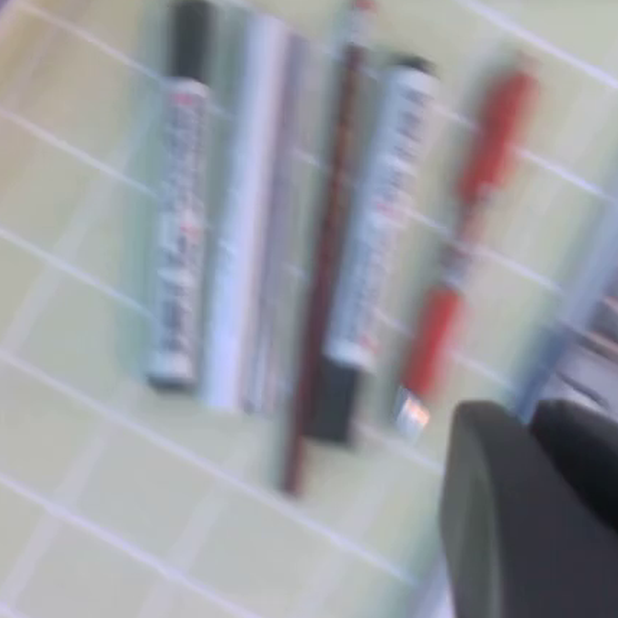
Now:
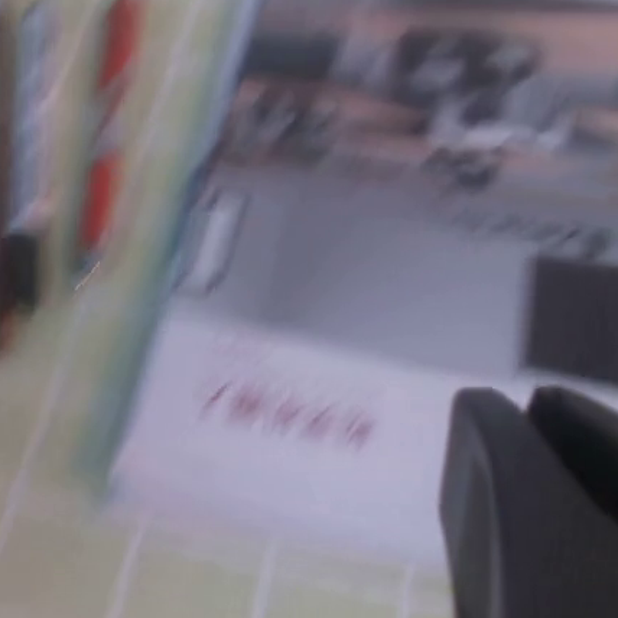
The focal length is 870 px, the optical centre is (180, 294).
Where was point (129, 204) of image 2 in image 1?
[468, 344]
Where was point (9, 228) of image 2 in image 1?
[328, 348]
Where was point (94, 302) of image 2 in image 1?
[405, 459]
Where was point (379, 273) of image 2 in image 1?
out of view
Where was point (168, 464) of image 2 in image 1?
out of view
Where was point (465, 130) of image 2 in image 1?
out of view
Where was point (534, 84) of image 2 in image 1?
out of view
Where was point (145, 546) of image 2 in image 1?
out of view
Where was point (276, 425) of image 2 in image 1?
out of view
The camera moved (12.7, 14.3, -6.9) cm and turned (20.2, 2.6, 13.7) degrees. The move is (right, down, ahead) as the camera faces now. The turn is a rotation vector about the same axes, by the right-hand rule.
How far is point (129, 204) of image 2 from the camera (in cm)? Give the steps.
Same point in image 1: (468, 344)
Lens distortion: small
Without the rotation = (468, 344) rotated by (-20.2, -2.6, -13.7) degrees = (486, 593)
Parallax in y = 593 - 204 = 389 px
Pixels from centre = 593 - 294 = 299 px
Depth = (focal length × move down - pixels from centre × move ahead) / parallax = (870 × 14.3 - 299 × (-6.9)) / 389 = (12441 - (-2063.1)) / 389 = 14504.1 / 389 = 37.3 cm
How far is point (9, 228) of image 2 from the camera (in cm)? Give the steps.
Same point in image 1: (328, 348)
Lens distortion: small
Without the rotation = (328, 348) rotated by (-20.2, -2.6, -13.7) degrees = (346, 636)
Parallax in y = 636 - 228 = 408 px
Pixels from centre = 636 - 294 = 342 px
Depth = (focal length × move down - pixels from centre × move ahead) / parallax = (870 × 14.3 - 342 × (-6.9)) / 408 = (12441 - (-2359.8)) / 408 = 14800.8 / 408 = 36.3 cm
